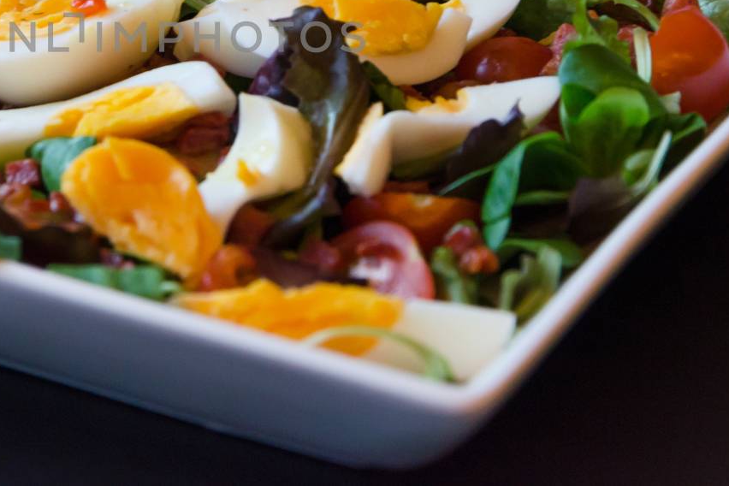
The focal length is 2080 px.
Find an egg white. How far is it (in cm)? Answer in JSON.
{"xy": [34, 119], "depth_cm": 41.6}
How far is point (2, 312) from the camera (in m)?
0.354
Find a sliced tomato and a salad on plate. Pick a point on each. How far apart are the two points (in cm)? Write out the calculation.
Sliced tomato: at (411, 214), depth: about 39.4 cm
Salad on plate: at (201, 73), depth: about 41.9 cm
Gap across the image: about 4.7 cm
Depth gap = 41.9 - 39.4 = 2.5 cm
Straight-line distance = sqrt(gap across the image^2 + depth gap^2) = sqrt(4.7^2 + 2.5^2) = 5.3 cm
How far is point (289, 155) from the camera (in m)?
0.398
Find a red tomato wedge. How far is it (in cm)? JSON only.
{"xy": [692, 60], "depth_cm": 42.8}
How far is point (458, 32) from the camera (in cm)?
44.3
